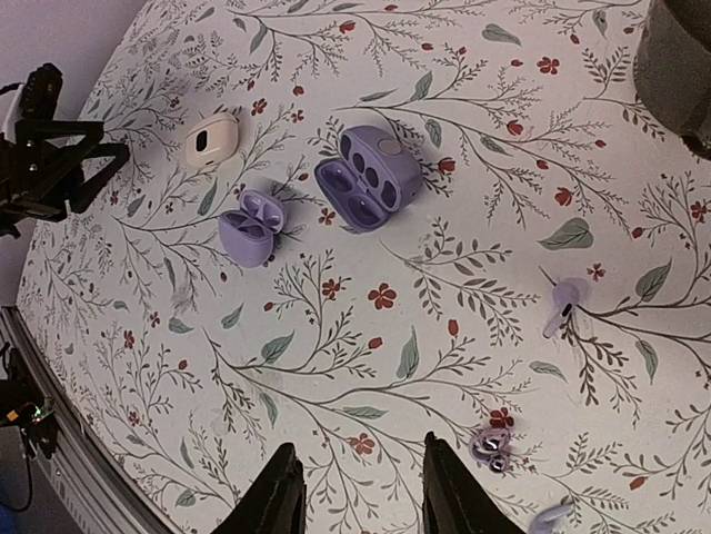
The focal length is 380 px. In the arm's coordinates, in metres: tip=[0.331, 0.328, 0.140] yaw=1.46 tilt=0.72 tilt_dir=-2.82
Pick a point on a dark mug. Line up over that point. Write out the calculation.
Dark mug: pixel (662, 77)
Spot straight below the gripper: (439, 393)
Error right in the picture: about 0.162 m
Error up in the picture: about 0.166 m
Picture right, in the arm's axes = (cos(yaw), sin(yaw)) = (cos(1.46), sin(1.46)) = (0.111, 0.994)
Picture up, in the arm's axes = (-sin(yaw), cos(yaw)) = (-0.994, 0.111)
Move = error right * picture right + error up * picture up = 0.162 * (0.111, 0.994) + 0.166 * (-0.994, 0.111) = (-0.147, 0.179) m
New position = tip + move = (0.331, 0.328) + (-0.147, 0.179) = (0.184, 0.507) m
Length of the move = sqrt((-0.147)^2 + 0.179^2) = 0.232 m
Lined up before the move (within 0.02 m)? 0.232 >= 0.02, so no
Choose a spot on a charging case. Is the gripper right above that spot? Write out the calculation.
Charging case: pixel (376, 178)
Spot straight below the gripper: (439, 393)
Error right in the picture: about -0.024 m
Error up in the picture: about 0.127 m
Picture right, in the arm's axes = (cos(yaw), sin(yaw)) = (cos(1.46), sin(1.46)) = (0.111, 0.994)
Picture up, in the arm's axes = (-sin(yaw), cos(yaw)) = (-0.994, 0.111)
Move = error right * picture right + error up * picture up = -0.024 * (0.111, 0.994) + 0.127 * (-0.994, 0.111) = (-0.129, -0.010) m
New position = tip + move = (0.331, 0.328) + (-0.129, -0.010) = (0.202, 0.318) m
Length of the move = sqrt((-0.129)^2 + (-0.010)^2) = 0.129 m
Lined up (within 0.02 m)? 0.129 >= 0.02, so no
